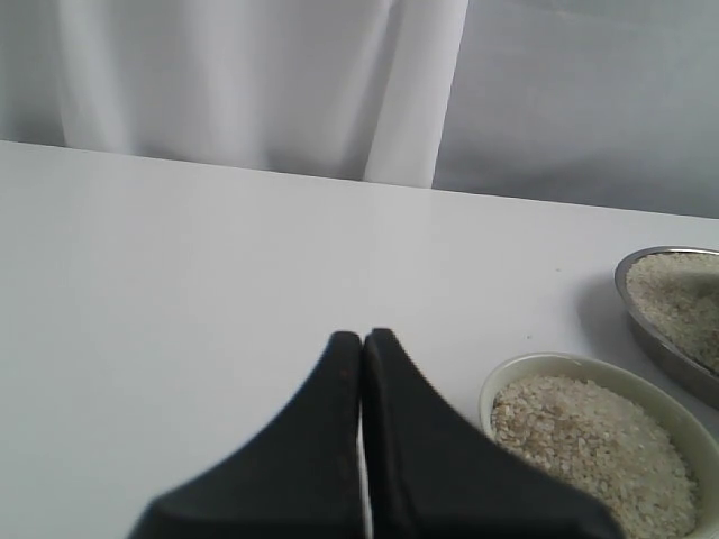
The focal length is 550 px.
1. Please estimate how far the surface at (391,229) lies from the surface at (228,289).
Close to 0.193 m.
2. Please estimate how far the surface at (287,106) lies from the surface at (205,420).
Close to 0.427 m.
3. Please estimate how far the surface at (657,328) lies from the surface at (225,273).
Close to 0.357 m.
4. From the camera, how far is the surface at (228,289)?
That's 0.457 m.
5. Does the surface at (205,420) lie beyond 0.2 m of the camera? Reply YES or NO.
YES
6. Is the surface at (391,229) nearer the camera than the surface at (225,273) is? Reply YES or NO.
NO
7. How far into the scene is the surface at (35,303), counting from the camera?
I'd estimate 0.417 m.
